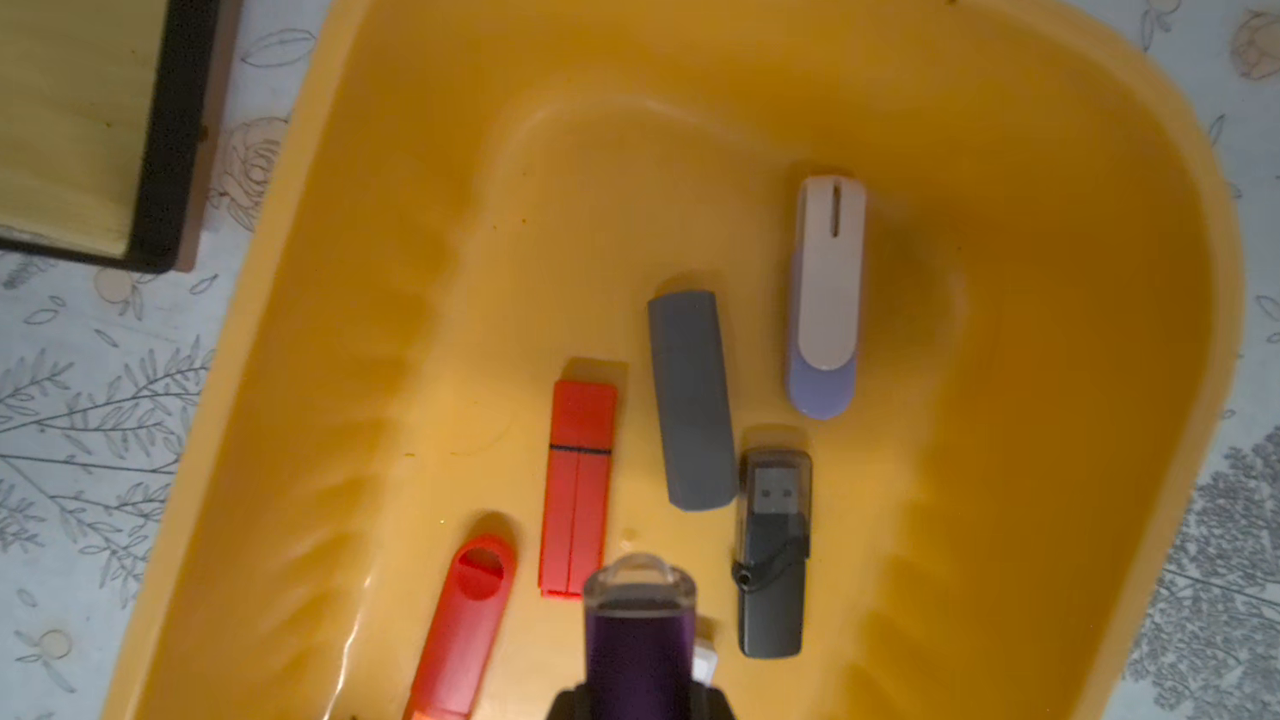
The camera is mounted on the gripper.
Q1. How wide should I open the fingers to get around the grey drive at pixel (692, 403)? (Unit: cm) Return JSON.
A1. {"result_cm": 2}

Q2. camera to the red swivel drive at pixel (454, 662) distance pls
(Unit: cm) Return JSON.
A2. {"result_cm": 16}

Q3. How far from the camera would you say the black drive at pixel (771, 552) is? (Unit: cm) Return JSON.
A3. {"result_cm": 16}

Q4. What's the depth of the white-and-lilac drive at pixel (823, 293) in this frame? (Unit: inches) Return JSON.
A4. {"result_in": 6}

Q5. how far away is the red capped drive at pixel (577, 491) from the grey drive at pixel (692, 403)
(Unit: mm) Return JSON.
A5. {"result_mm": 38}

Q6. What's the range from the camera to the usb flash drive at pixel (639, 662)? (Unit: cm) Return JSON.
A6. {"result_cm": 9}

